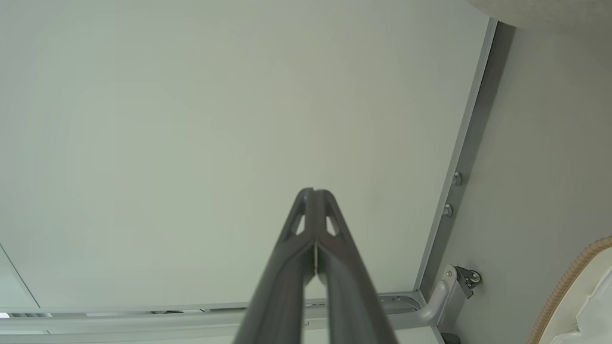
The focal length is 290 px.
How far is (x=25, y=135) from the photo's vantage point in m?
0.602

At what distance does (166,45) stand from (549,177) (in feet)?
2.513

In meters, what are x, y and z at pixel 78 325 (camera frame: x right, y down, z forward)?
(-0.607, 0.410, 0.753)

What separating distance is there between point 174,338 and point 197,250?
233 millimetres

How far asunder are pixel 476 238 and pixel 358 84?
500 mm

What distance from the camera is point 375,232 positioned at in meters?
0.818

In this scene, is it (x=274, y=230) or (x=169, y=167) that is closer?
(x=169, y=167)

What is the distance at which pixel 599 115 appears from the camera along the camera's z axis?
0.443 metres

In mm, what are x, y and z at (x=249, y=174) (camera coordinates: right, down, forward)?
(-135, 8, 703)

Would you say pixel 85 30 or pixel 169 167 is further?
pixel 169 167

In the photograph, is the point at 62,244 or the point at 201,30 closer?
the point at 201,30

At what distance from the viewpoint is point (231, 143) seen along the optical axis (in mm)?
663

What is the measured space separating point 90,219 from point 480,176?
0.983 metres

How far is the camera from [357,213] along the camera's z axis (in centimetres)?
78.1

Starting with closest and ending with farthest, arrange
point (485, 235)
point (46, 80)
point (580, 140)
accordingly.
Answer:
point (580, 140), point (46, 80), point (485, 235)

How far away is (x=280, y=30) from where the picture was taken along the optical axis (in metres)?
0.565

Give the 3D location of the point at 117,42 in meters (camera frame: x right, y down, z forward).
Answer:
(-0.358, -0.246, 0.546)

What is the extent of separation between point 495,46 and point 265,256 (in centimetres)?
77.7

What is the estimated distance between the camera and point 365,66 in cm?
60.6

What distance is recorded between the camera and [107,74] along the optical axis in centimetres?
56.9

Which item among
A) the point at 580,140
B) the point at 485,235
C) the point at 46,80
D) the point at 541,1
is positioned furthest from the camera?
the point at 485,235

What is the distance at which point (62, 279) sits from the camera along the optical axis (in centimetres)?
79.9

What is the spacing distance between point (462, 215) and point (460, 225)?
1.22 inches
